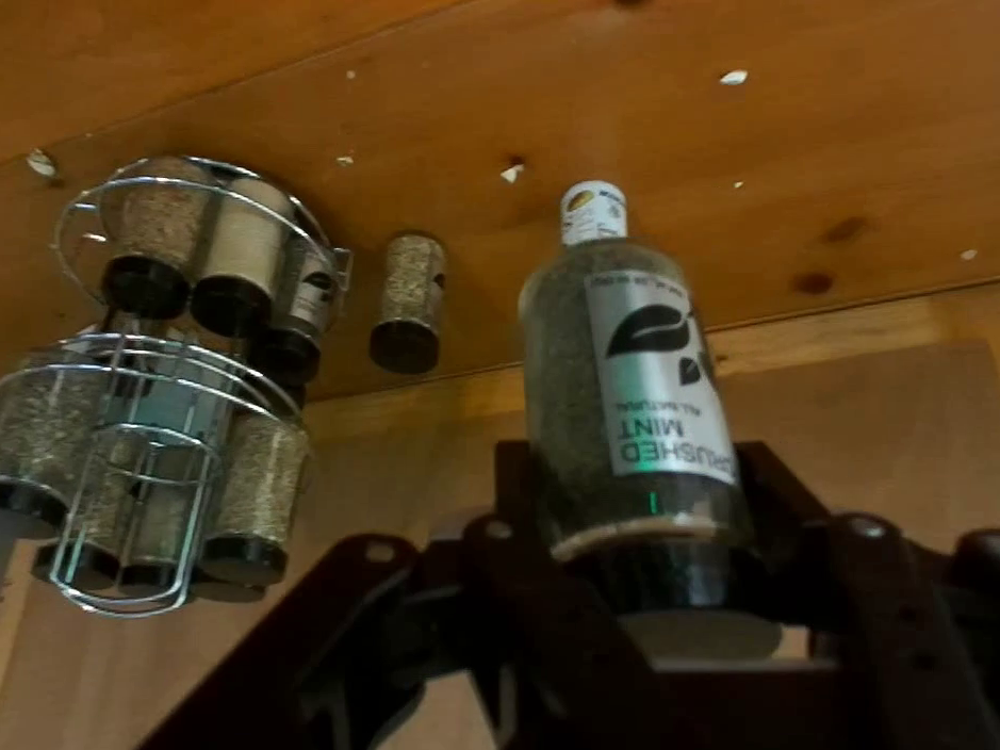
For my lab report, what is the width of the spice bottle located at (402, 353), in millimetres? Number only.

38

